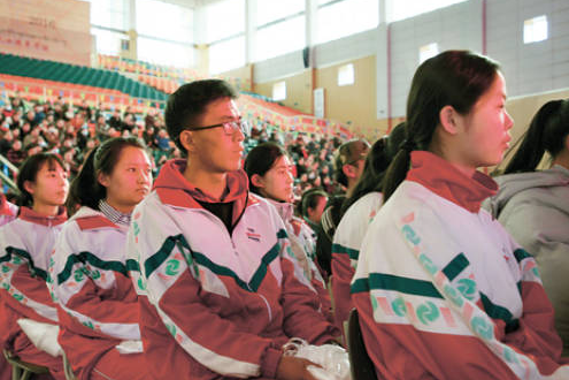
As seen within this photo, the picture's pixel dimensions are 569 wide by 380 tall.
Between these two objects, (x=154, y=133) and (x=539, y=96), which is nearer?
(x=154, y=133)

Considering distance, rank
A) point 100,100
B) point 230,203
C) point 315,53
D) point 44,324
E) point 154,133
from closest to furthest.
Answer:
point 230,203 < point 44,324 < point 154,133 < point 100,100 < point 315,53

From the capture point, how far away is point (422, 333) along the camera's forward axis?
3.66ft

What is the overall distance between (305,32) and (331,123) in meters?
4.20

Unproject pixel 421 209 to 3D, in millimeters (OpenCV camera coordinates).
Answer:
(290, 41, 1200)

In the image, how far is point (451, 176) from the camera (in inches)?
49.2

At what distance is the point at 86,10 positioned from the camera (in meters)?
16.7

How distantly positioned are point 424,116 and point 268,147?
1.94 metres

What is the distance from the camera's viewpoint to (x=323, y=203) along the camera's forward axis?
5.22 metres

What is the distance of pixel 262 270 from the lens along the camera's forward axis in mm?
1794

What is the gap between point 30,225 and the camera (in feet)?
9.56

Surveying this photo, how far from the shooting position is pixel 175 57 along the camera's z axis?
25.0 meters

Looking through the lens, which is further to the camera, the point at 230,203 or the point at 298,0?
the point at 298,0

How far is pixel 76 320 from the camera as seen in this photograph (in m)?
2.20

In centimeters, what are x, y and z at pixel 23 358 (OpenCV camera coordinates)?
(-121, 78, 253)

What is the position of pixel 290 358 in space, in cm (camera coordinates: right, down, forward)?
(2, 45, 149)

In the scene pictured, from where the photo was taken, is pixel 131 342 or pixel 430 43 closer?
pixel 131 342

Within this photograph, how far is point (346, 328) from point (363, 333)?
0.05 metres

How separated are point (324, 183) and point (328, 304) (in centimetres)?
1108

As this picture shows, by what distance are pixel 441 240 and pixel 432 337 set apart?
0.65 ft

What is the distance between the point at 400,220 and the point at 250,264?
684 millimetres

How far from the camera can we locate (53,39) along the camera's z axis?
16357 mm

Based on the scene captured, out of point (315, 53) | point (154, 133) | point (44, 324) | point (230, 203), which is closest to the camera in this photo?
point (230, 203)
